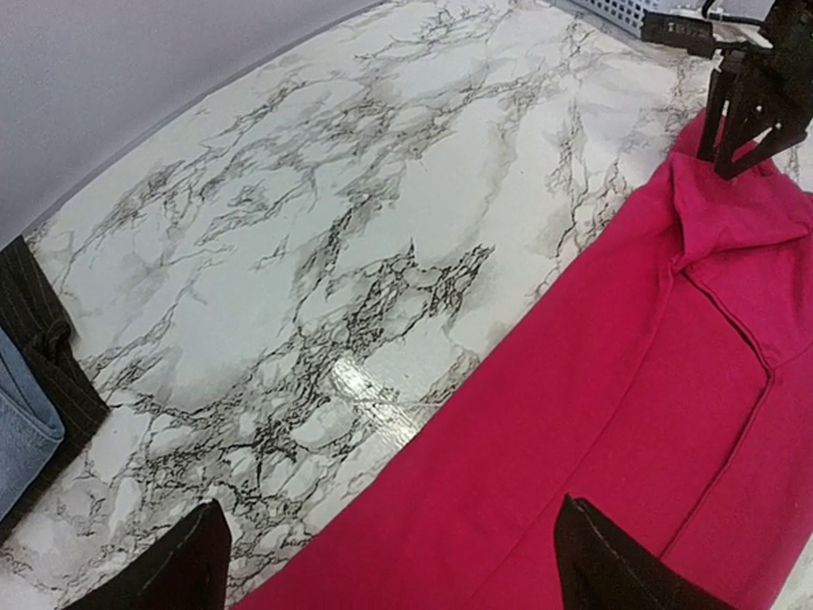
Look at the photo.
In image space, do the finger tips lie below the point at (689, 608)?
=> no
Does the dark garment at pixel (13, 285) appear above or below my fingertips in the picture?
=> above
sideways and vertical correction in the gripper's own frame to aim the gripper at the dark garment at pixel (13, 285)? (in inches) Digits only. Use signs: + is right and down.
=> -12.3, 1.3
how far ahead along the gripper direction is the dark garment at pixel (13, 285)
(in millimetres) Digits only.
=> 208
